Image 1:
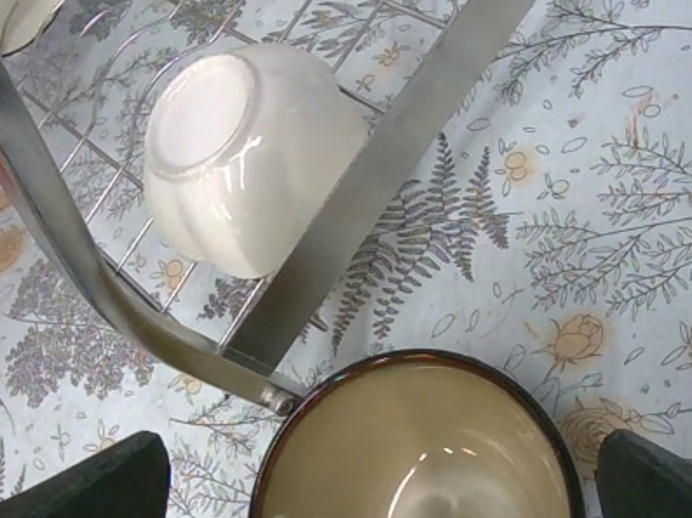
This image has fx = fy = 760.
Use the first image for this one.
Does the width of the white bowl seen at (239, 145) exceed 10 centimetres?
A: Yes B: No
B
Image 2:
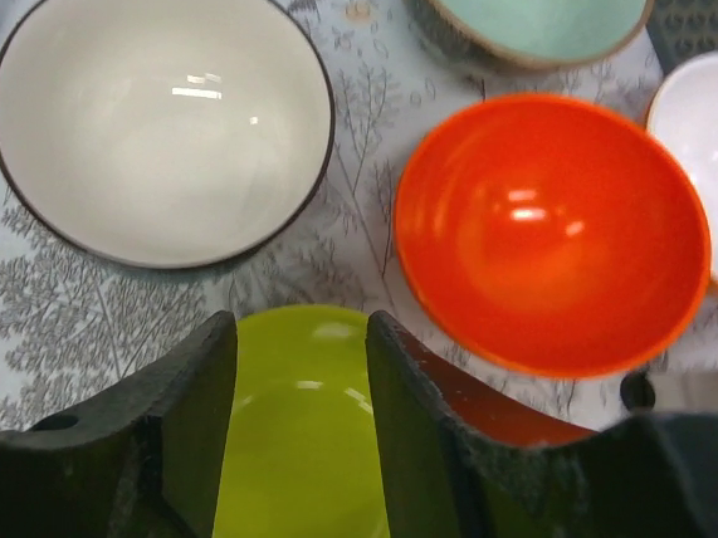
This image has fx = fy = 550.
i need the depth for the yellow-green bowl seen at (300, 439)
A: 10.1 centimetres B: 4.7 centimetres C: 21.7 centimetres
C
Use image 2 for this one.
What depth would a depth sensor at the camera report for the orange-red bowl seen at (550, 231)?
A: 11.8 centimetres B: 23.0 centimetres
B
